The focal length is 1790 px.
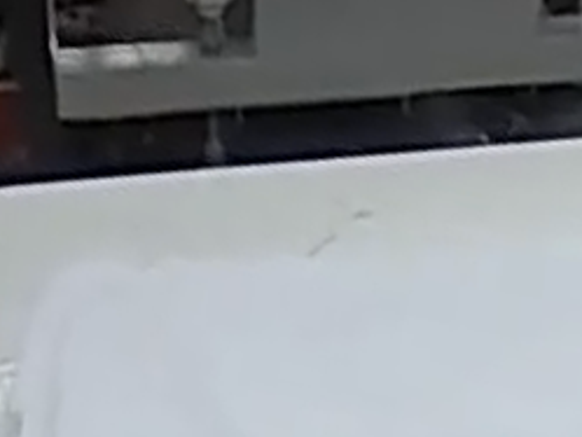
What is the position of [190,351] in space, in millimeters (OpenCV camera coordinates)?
(-30, 41, 557)

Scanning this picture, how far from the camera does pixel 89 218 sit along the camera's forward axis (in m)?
0.64

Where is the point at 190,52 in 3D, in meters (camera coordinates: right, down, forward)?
(-0.113, -0.189, 2.074)

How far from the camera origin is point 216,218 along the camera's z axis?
2.084 ft

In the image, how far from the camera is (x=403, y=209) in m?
0.64

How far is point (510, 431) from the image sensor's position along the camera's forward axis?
0.52m

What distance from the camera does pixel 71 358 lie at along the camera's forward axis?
0.56 m

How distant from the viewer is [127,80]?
6.887 feet

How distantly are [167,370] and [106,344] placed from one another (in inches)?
0.98

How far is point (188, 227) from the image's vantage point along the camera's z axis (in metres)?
0.63

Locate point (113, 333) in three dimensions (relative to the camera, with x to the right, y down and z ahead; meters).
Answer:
(-0.054, 0.035, 0.569)

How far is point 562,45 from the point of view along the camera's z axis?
2.17m

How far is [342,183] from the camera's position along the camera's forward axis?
65.3 centimetres

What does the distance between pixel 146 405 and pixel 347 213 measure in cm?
13.5
